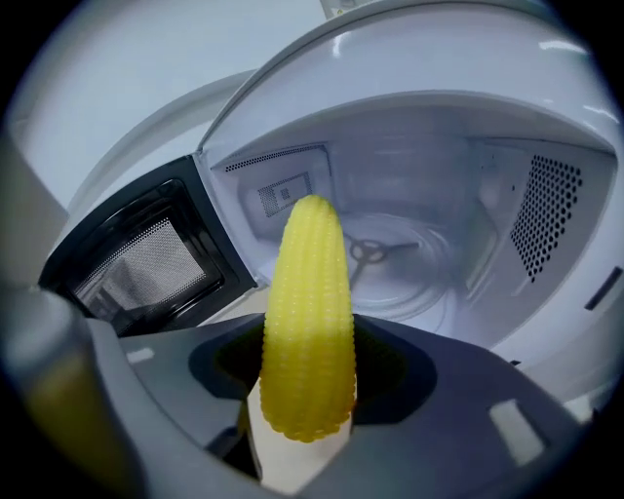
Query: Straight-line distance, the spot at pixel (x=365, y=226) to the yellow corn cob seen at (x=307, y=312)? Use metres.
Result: 0.254 metres.
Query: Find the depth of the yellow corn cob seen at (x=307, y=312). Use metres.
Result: 0.070 metres.
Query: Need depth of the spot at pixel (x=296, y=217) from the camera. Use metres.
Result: 0.099 metres.
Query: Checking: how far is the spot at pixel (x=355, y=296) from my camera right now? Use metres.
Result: 0.171 metres.
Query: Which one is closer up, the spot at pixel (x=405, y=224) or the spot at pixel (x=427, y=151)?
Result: The spot at pixel (x=427, y=151).
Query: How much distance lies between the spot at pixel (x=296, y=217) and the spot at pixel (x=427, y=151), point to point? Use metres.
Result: 0.265 metres.
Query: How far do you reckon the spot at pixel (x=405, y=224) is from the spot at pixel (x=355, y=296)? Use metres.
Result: 0.192 metres.
